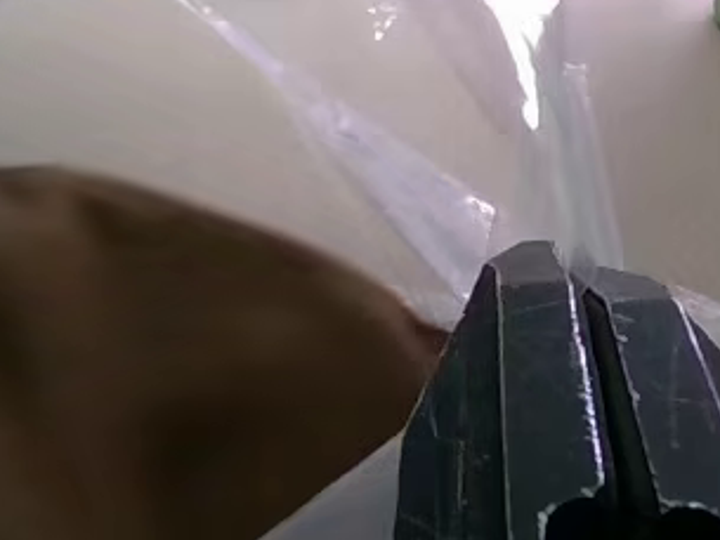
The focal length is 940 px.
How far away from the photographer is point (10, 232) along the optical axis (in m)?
0.181

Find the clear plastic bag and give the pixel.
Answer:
(393, 36)

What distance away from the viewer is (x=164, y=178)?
0.729 feet

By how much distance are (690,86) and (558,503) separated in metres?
0.299

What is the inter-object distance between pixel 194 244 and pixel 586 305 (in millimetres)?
123

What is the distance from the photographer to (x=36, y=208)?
19.0 centimetres

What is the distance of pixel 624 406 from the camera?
0.227 feet

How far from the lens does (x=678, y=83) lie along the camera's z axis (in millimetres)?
327

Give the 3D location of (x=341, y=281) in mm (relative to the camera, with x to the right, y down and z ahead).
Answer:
(-3, 2, 190)

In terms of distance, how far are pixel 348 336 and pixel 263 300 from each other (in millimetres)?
18

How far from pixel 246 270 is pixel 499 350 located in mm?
121

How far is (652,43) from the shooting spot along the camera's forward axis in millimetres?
339

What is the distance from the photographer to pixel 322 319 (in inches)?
7.23

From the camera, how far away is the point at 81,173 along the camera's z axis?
0.671 feet

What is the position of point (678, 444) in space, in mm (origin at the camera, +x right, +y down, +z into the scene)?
(23, 13, 65)
